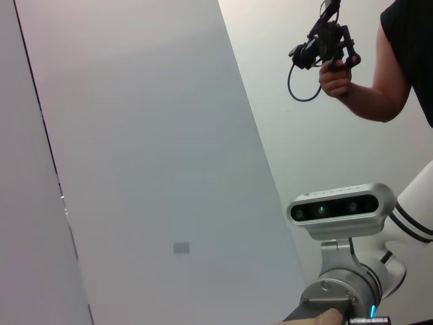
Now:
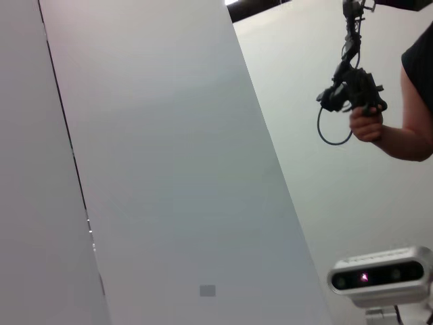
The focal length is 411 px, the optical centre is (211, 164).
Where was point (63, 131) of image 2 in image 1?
[29, 88]
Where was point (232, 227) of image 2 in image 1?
[206, 186]
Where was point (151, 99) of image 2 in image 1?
[121, 55]
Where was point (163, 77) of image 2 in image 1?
[134, 32]
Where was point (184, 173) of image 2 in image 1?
[157, 133]
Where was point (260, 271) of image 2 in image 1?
[233, 229]
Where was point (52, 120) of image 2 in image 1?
[17, 76]
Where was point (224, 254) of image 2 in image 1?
[197, 213]
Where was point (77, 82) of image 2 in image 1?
[43, 36]
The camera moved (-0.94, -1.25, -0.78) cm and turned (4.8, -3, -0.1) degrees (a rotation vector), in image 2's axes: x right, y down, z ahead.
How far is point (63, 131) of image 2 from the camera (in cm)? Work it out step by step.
Match in image 1: (29, 88)
Lens distortion: small
Corrected for the turn = (29, 88) rotated by (-4.8, 3, 0.1) degrees = (56, 124)
Parallax in x = 56 − 63 = -7 px, too small to triangulate
Depth by eye ≈ 87.4 cm
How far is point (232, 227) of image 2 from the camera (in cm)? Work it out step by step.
Match in image 1: (206, 186)
Lens distortion: small
Corrected for the turn = (206, 186) rotated by (-4.8, 3, 0.1) degrees = (228, 221)
Parallax in y = 221 − 227 = -6 px, too small to triangulate
Depth by eye ≈ 79.0 cm
